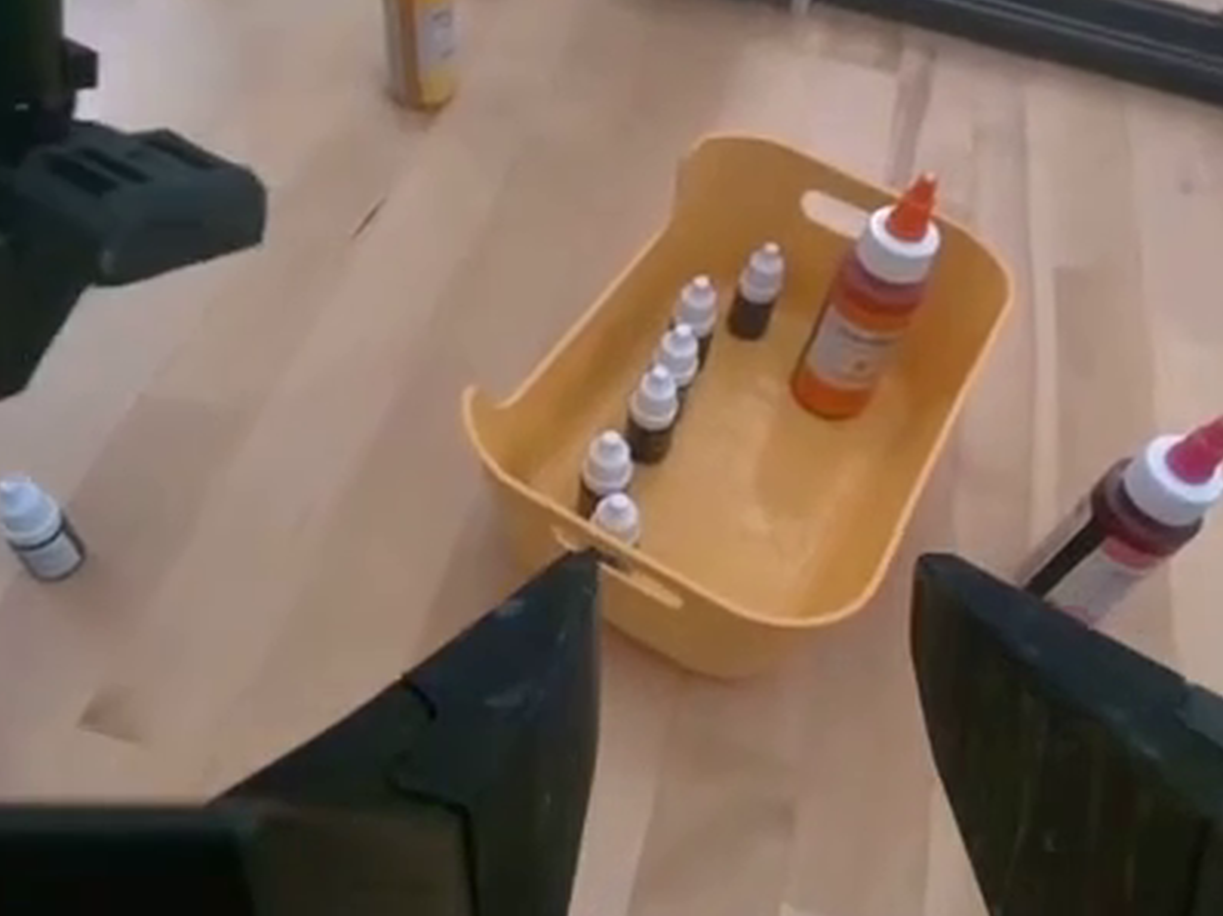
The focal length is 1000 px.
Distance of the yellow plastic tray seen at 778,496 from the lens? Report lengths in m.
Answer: It's about 0.405 m away.
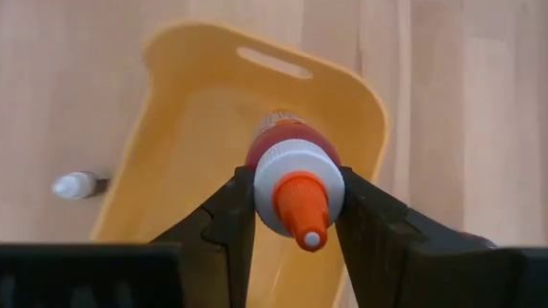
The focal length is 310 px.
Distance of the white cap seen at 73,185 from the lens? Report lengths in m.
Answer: It's about 0.192 m away.
